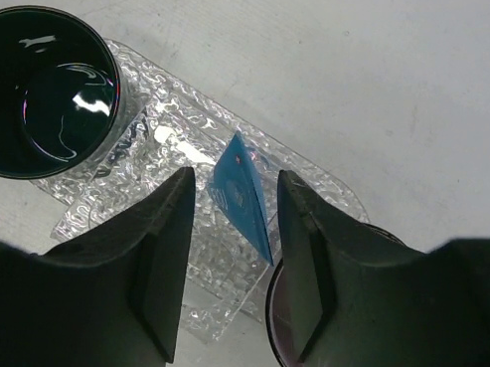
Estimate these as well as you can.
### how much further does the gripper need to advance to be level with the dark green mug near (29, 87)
0.11m.

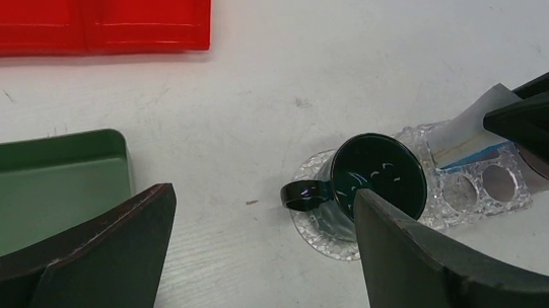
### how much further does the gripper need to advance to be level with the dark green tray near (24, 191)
0.11m.

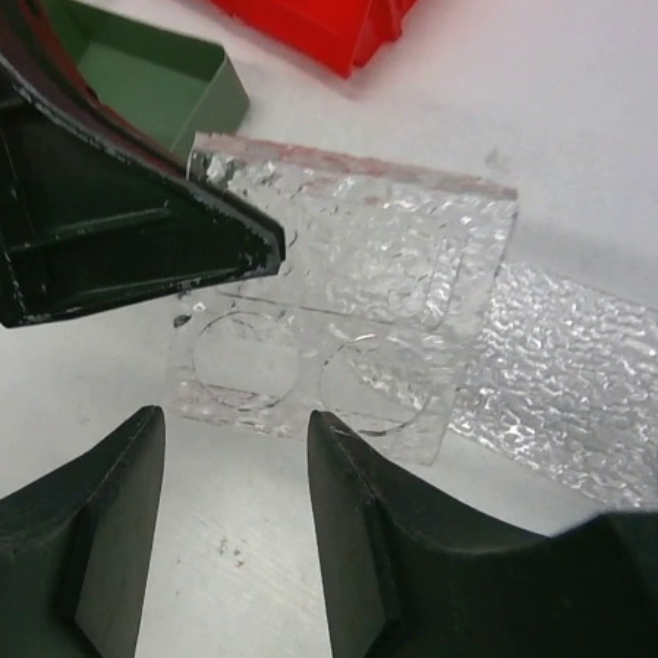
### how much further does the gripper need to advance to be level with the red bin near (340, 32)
0.35m.

